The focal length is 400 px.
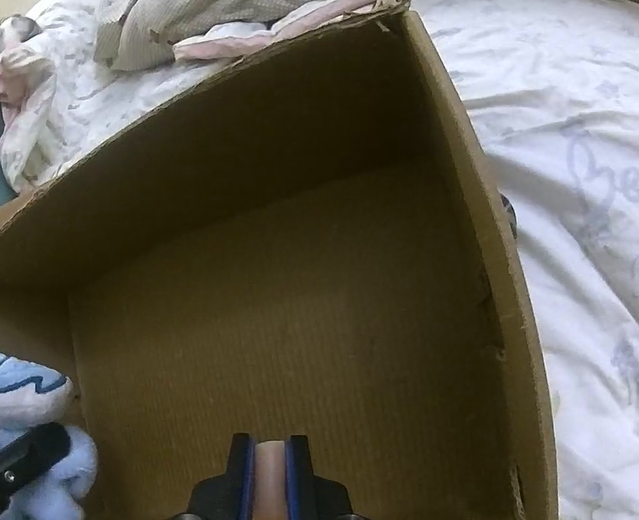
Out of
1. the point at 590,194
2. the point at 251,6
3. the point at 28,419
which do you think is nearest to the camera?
the point at 28,419

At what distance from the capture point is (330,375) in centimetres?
19.3

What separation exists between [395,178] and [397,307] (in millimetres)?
65

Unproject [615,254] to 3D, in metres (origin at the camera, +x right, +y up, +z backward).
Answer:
(0.166, 0.013, -0.182)

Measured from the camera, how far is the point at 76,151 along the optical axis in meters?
0.58

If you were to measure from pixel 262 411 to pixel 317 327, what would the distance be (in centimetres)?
5.4

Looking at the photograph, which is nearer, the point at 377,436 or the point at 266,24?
the point at 377,436

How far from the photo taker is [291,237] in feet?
0.70

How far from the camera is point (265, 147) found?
164mm

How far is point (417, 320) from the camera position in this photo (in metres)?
0.19

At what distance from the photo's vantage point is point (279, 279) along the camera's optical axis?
0.21 metres

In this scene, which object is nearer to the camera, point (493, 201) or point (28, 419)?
point (493, 201)

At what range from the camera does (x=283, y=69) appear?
0.12 meters

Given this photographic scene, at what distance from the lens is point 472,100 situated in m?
0.28

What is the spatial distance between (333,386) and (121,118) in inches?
21.99

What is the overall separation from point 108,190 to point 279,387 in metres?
0.13

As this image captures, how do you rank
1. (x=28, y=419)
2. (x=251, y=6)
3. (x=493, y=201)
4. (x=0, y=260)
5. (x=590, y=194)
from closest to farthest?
(x=493, y=201)
(x=28, y=419)
(x=0, y=260)
(x=590, y=194)
(x=251, y=6)

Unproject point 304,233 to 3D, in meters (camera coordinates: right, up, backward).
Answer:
(-0.008, 0.014, -0.211)

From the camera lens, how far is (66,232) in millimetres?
180

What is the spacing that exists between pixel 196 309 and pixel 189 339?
0.02m

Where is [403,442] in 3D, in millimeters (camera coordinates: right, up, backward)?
(42, -84, -174)

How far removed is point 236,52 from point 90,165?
465 mm

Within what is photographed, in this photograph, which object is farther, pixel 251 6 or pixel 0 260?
pixel 251 6
